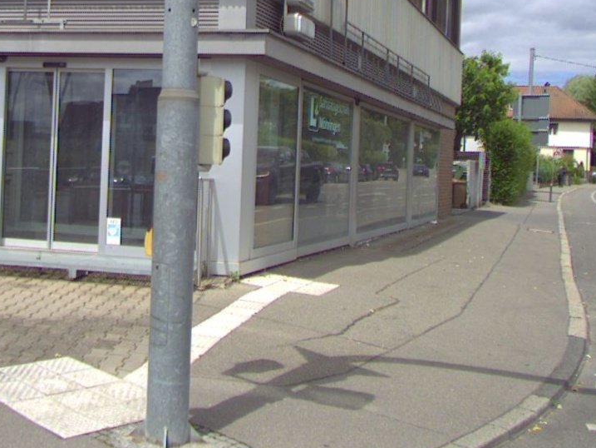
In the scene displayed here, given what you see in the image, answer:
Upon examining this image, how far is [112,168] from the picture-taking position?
2124cm

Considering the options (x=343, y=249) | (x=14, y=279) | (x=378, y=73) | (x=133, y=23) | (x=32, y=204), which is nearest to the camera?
(x=14, y=279)

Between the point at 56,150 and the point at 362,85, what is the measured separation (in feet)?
16.8

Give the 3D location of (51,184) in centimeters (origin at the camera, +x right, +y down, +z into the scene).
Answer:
(-275, -40, 902)

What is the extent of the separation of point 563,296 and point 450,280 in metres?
1.18

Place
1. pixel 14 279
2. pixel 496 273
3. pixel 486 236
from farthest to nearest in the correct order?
pixel 486 236
pixel 496 273
pixel 14 279

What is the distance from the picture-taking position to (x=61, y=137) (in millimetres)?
9160

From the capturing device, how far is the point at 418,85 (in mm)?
18265

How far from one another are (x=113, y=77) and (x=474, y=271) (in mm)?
5334

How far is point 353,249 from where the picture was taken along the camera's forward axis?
13.1 metres

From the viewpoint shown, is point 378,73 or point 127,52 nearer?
point 127,52

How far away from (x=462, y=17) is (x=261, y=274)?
16737mm

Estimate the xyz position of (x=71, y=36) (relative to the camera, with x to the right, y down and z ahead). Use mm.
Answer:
(-2436, -1957, 8633)

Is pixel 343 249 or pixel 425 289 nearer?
pixel 425 289

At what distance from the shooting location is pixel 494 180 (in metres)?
34.1

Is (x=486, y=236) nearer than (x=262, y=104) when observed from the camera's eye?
No

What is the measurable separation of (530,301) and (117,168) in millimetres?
13785

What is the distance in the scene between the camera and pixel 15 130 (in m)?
9.15

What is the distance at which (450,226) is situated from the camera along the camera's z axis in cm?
1876

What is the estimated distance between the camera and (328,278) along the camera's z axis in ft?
32.0

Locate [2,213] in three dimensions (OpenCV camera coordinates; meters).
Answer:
(-4.04, -0.10, 10.91)

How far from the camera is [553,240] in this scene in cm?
1788

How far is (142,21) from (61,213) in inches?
90.9
